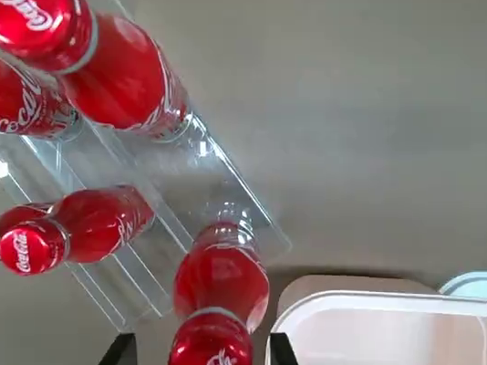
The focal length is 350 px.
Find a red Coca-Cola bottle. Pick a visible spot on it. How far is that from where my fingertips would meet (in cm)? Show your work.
Where the fingertips would meet: pixel (205, 344), depth ≈ 15.6 cm
Red Coca-Cola bottle: pixel (115, 73), depth ≈ 15.0 cm
Forward = object depth - fingertip depth = 15.0 - 15.6 = -0.6 cm
Right of the fingertips ≈ -3.8 cm
Down from the fingertips ≈ -11.7 cm
Straight-line distance = √(forward² + right² + down²) = √((-0.6)² + (-3.8)² + (-11.7)²) = 12.3 cm
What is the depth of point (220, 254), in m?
0.180
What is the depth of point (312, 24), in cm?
40.0
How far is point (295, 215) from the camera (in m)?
0.436
